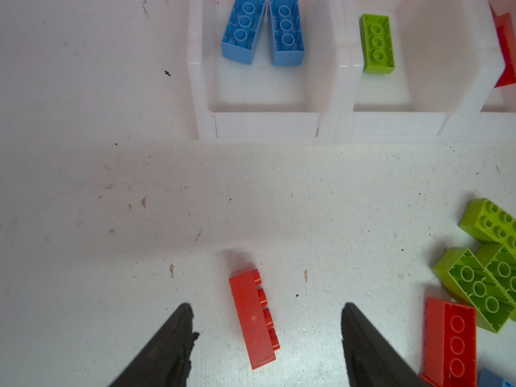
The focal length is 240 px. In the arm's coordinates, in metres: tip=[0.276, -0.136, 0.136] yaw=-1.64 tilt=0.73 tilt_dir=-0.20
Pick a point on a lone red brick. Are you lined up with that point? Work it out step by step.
Lone red brick: pixel (253, 317)
Going straight down, the gripper lands at: (250, 284)
Error right in the image ≈ 0.003 m
Error up in the image ≈ -0.022 m
Image right, in the arm's axes = (cos(yaw), sin(yaw)) = (cos(-1.64), sin(-1.64)) = (-0.069, -0.998)
Image up, in the arm's axes = (-sin(yaw), cos(yaw)) = (0.998, -0.069)
Move = error right × image right + error up × image up = 0.003 × (-0.069, -0.998) + (-0.022) × (0.998, -0.069) = (-0.022, -0.001) m
Target = tip + move = (0.276, -0.136) + (-0.022, -0.001) = (0.254, -0.137) m
Distance to move = √((-0.022)² + (-0.001)²) = 0.022 m
Lined up (within 0.02 m)? 0.022 ≥ 0.02, so no
